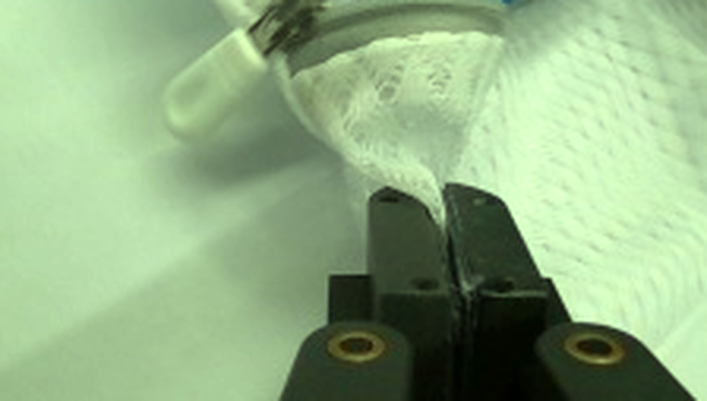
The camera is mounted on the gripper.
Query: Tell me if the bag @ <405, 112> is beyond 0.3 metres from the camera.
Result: No.
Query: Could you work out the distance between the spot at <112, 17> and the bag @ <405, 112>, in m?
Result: About 0.078 metres.
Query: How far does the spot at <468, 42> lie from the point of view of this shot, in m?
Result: About 0.127 metres.
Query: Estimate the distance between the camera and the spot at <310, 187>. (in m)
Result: About 0.155 metres.
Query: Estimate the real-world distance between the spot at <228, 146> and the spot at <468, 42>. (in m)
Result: About 0.059 metres.
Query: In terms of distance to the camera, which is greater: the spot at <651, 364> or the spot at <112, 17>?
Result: The spot at <112, 17>.
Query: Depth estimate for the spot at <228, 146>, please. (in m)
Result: About 0.154 metres.
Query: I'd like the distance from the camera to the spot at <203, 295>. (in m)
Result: About 0.139 metres.
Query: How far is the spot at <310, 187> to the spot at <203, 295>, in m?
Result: About 0.034 metres.
